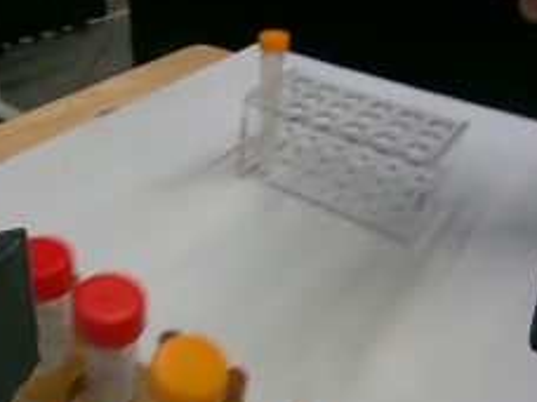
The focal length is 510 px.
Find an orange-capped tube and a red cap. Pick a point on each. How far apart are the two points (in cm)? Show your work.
Orange-capped tube: at (189, 367), depth ≈ 13.5 cm
Red cap: at (109, 297), depth ≈ 14.5 cm
Difference in the image plane ≈ 2.9 cm
Depth difference = 14.5 - 13.5 = 1.0 cm
Distance = sqrt(difference in the image plane^2 + depth difference^2) = sqrt(2.9^2 + 1.0^2) = 3.1 cm
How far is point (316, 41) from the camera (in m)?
1.219
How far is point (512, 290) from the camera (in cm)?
34.5
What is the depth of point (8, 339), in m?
0.077
